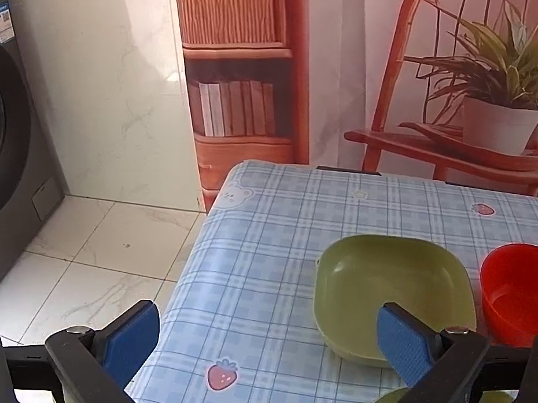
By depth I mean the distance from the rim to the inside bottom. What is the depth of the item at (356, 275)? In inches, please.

about 1 inch

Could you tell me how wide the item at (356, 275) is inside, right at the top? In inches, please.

about 6 inches

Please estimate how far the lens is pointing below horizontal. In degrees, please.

about 37°

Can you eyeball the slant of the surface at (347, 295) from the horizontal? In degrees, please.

about 19°

